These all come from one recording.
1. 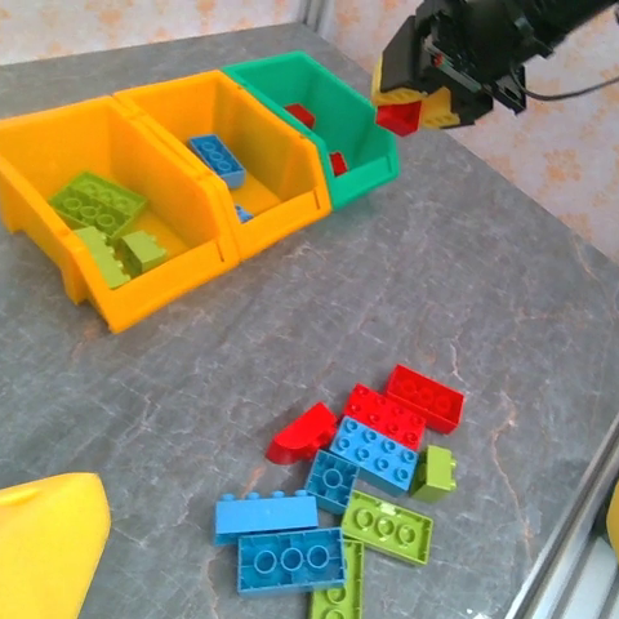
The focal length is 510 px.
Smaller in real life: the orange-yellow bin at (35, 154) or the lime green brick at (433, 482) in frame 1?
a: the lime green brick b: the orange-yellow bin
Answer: a
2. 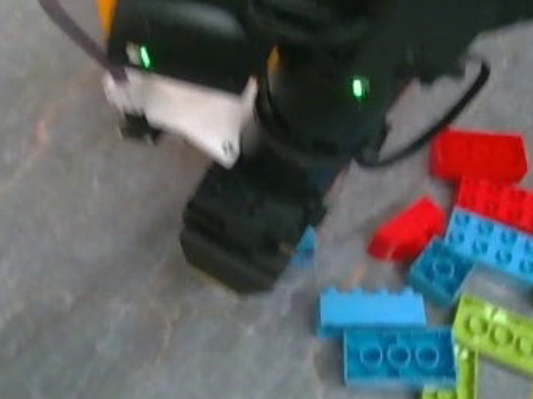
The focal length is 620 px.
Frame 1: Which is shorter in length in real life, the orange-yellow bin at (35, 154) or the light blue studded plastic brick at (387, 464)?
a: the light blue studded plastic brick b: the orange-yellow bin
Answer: a
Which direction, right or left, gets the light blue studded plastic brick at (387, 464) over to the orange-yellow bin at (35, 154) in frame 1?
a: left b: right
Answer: a
